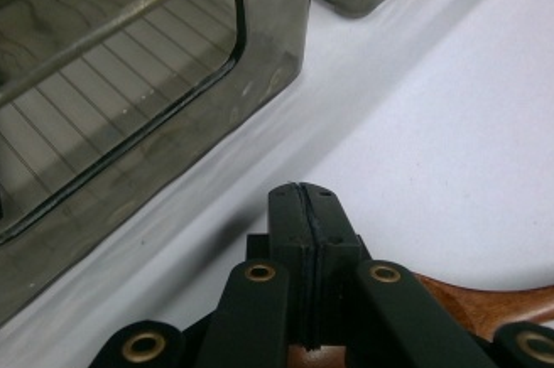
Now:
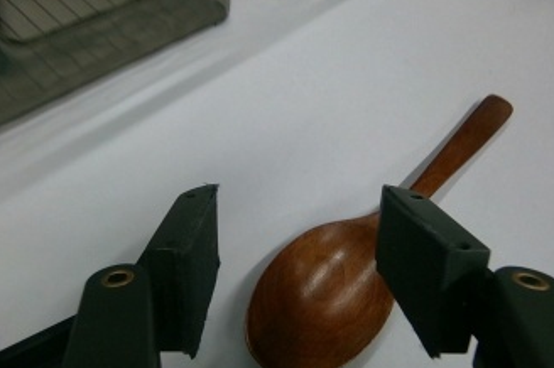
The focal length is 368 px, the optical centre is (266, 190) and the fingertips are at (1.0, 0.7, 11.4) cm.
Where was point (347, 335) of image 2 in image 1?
out of view
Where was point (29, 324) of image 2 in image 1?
out of view
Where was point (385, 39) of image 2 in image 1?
[543, 76]
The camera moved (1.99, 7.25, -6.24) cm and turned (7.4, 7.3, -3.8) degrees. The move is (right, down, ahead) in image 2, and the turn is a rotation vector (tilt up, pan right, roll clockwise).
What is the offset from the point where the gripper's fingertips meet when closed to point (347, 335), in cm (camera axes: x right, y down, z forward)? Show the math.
Match in image 1: out of view, so can't triangulate
Depth ≈ 10.8 cm
Right of the camera = (x - centre x) × depth / focal length = (347 - 266) × 10.8 / 368 = 2.4 cm
Down from the camera = (y - centre y) × depth / focal length = (335 - 190) × 10.8 / 368 = 4.3 cm
From the fingertips = (right, down, depth) - fingertips = (2.4, 4.3, 10.8) - (1.0, 0.7, 11.4) = (1.4, 3.6, -0.6) cm
Would the fingertips close on that exact spot? no
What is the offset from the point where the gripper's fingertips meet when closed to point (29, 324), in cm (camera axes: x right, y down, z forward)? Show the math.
Match in image 1: out of view, so can't triangulate
Depth ≈ 12.3 cm
Right of the camera = (x - centre x) × depth / focal length = (29 - 266) × 12.3 / 368 = -7.9 cm
Down from the camera = (y - centre y) × depth / focal length = (324 - 190) × 12.3 / 368 = 4.5 cm
From the fingertips = (right, down, depth) - fingertips = (-7.9, 4.5, 12.3) - (1.0, 0.7, 11.4) = (-8.9, 3.8, 0.9) cm
Would the fingertips close on that exact spot? no
